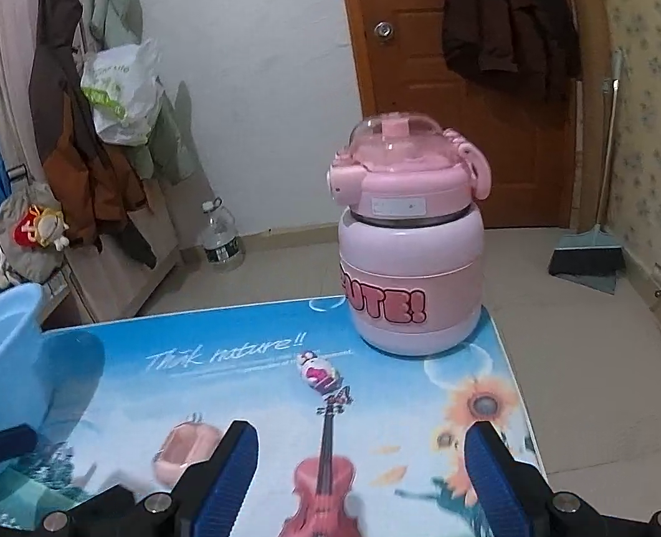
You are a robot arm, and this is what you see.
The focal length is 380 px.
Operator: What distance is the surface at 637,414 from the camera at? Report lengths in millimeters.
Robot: 651
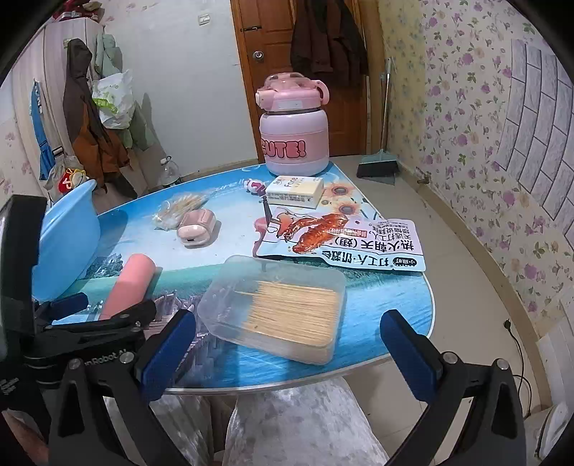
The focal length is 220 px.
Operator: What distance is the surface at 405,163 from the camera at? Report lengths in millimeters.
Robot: 1242
